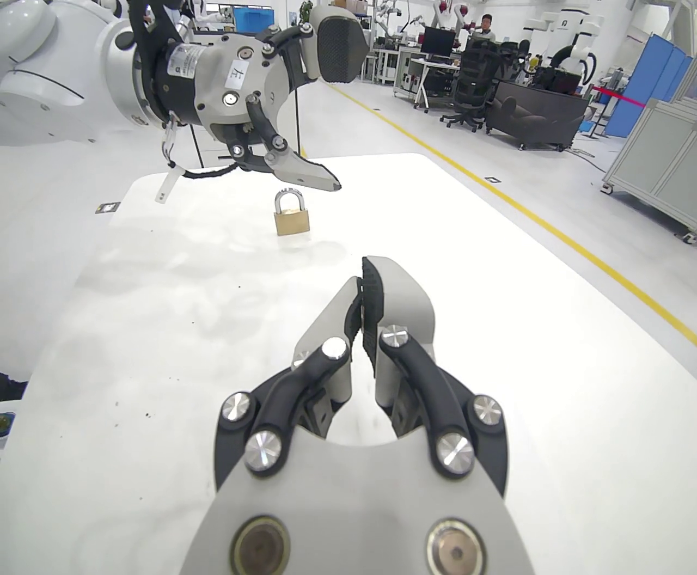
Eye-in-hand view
Prompt: Which is closer: the point at [111, 306], the point at [525, 90]?
Response: the point at [111, 306]

Prompt: how far is it the table located at [517, 338] to the point at [525, 90]
Report lengths in cm.
Response: 396.1 centimetres

Prompt: depth of the table located at [517, 338]
Report lengths in cm.
Response: 24.3 centimetres

Prompt: Compute the depth of the brass padlock located at [292, 216] in camera coordinates. Report lengths in cm.
Response: 35.1 centimetres

Prompt: Tell me the distance from the viewpoint to the point at [372, 371]. Report lengths in cm.
Response: 21.3 centimetres

